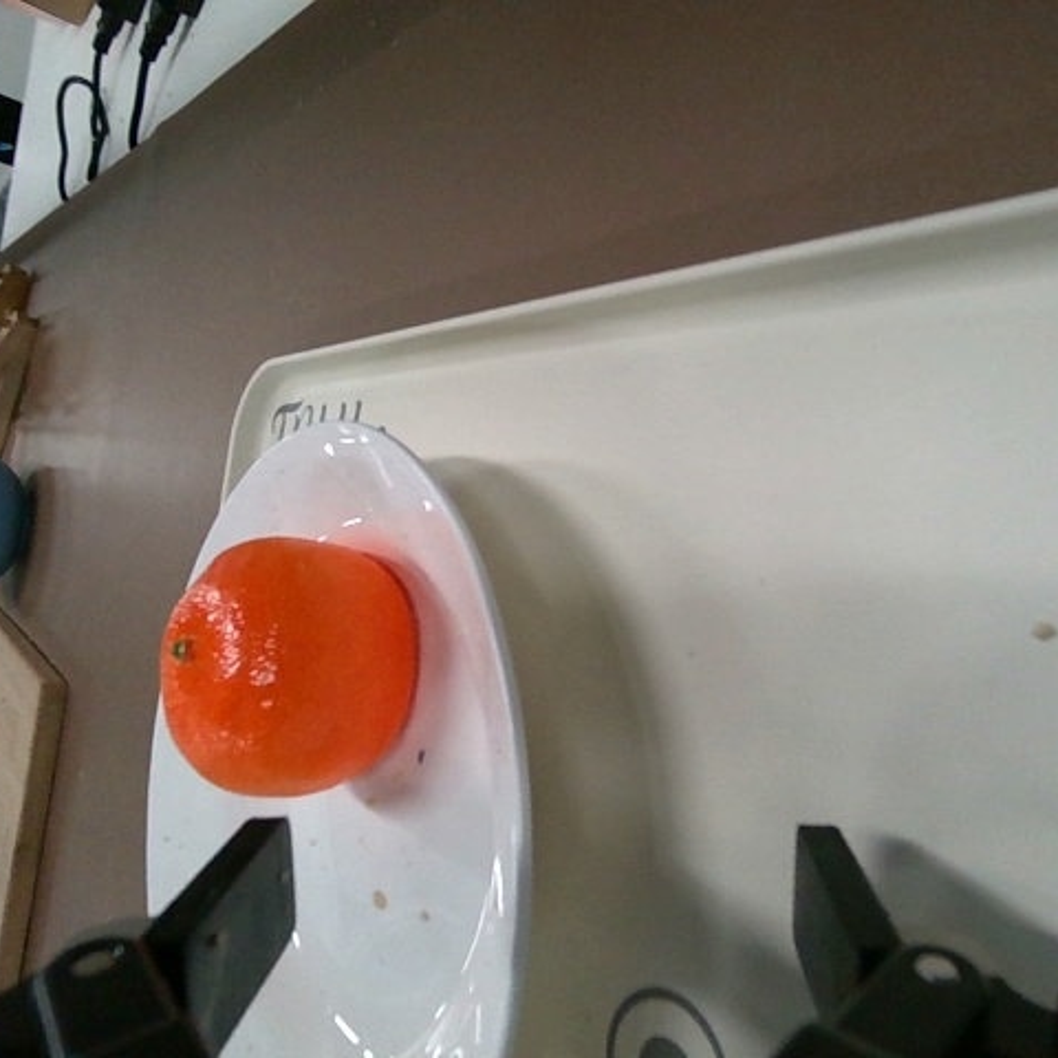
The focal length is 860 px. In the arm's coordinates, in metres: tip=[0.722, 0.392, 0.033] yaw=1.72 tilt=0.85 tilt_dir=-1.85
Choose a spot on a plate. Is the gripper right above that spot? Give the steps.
Plate: pixel (404, 959)
Going straight down, the gripper lands at: (656, 826)
Error right in the image ≈ -0.100 m
Error up in the image ≈ -0.046 m
Image right, in the arm's axes = (cos(yaw), sin(yaw)) = (cos(1.72), sin(1.72)) = (-0.149, 0.989)
Image up, in the arm's axes = (-sin(yaw), cos(yaw)) = (-0.989, -0.149)
Move = error right * image right + error up * image up = -0.100 * (-0.149, 0.989) + (-0.046) * (-0.989, -0.149) = (0.060, -0.092) m
Target = tip + move = (0.722, 0.392) + (0.060, -0.092) = (0.782, 0.300) m
Distance to move = sqrt(0.060^2 + (-0.092)^2) = 0.110 m
Lined up (within 0.02 m)? 0.110 >= 0.02, so no
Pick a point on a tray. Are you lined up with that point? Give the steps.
Tray: pixel (893, 534)
Going straight down, the gripper lands at: (656, 826)
Error right in the image ≈ 0.059 m
Error up in the image ≈ 0.056 m
Image right, in the arm's axes = (cos(yaw), sin(yaw)) = (cos(1.72), sin(1.72)) = (-0.149, 0.989)
Image up, in the arm's axes = (-sin(yaw), cos(yaw)) = (-0.989, -0.149)
Move = error right * image right + error up * image up = 0.059 * (-0.149, 0.989) + 0.056 * (-0.989, -0.149) = (-0.064, 0.050) m
Target = tip + move = (0.722, 0.392) + (-0.064, 0.050) = (0.658, 0.442) m
Distance to move = sqrt((-0.064)^2 + 0.050^2) = 0.081 m
Lined up (within 0.02 m)? 0.081 >= 0.02, so no
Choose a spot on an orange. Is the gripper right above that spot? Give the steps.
Orange: pixel (289, 644)
Going straight down, the gripper lands at: (656, 826)
Error right in the image ≈ -0.077 m
Error up in the image ≈ 0.042 m
Image right, in the arm's axes = (cos(yaw), sin(yaw)) = (cos(1.72), sin(1.72)) = (-0.149, 0.989)
Image up, in the arm's axes = (-sin(yaw), cos(yaw)) = (-0.989, -0.149)
Move = error right * image right + error up * image up = -0.077 * (-0.149, 0.989) + 0.042 * (-0.989, -0.149) = (-0.030, -0.082) m
Target = tip + move = (0.722, 0.392) + (-0.030, -0.082) = (0.692, 0.310) m
Distance to move = sqrt((-0.030)^2 + (-0.082)^2) = 0.087 m
Lined up (within 0.02 m)? 0.087 >= 0.02, so no
